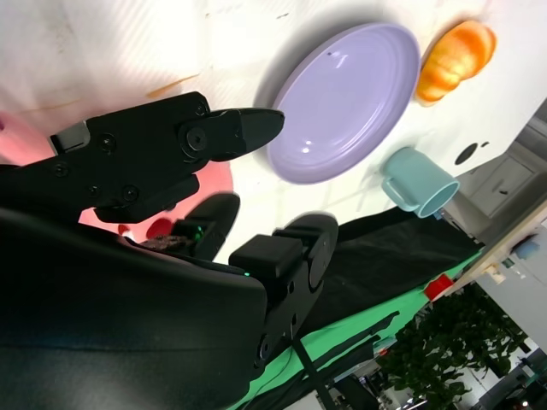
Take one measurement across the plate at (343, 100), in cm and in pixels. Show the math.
Real size ≈ 18.6 cm
Opposite edges: (276, 173), (407, 30)
Size in pixels = √((407 - 276)² + (173 - 30)²) = 194 px
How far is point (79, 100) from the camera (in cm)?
24.0
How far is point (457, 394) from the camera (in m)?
3.849
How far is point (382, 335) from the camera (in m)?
1.303
